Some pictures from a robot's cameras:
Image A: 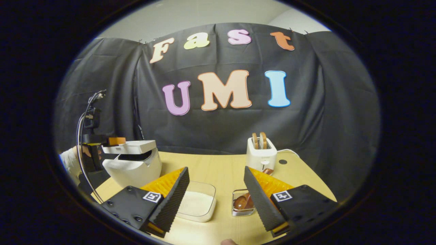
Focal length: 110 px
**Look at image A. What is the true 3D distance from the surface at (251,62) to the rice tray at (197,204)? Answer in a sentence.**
Going straight from the surface at (251,62) to the rice tray at (197,204) covers 1003 mm.

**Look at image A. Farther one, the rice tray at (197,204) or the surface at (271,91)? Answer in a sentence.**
Between the rice tray at (197,204) and the surface at (271,91), the more distant from the lens is the surface at (271,91).

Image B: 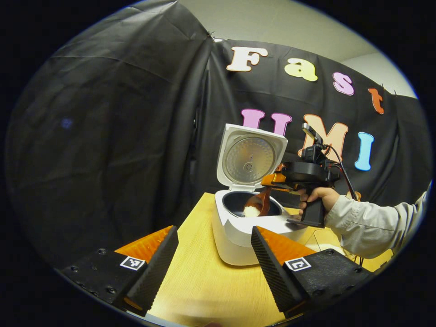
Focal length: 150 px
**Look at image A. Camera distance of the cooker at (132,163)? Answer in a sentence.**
The cooker at (132,163) sits 280 mm from the camera.

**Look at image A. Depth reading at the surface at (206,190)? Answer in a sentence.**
Judging by eye, the surface at (206,190) is 333 mm from the camera.

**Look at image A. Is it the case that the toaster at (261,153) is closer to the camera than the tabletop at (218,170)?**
Yes.

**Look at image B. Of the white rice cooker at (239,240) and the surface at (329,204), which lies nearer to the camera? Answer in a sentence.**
Out of the white rice cooker at (239,240) and the surface at (329,204), closest to the camera is the surface at (329,204).

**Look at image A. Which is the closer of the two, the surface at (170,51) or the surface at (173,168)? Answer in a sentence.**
When the surface at (170,51) and the surface at (173,168) are compared by distance to the camera, the closer is the surface at (173,168).

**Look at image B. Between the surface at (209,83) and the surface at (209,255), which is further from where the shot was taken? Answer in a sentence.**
Between the surface at (209,255) and the surface at (209,83), the one lying at greater depth is the surface at (209,83).

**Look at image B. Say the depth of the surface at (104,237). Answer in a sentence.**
The distance from the camera to the surface at (104,237) is 321 mm.

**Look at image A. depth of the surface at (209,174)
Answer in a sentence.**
The camera sees the surface at (209,174) at a depth of 518 mm.

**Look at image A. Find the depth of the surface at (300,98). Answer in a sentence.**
The distance between the camera and the surface at (300,98) comes out to 627 mm.

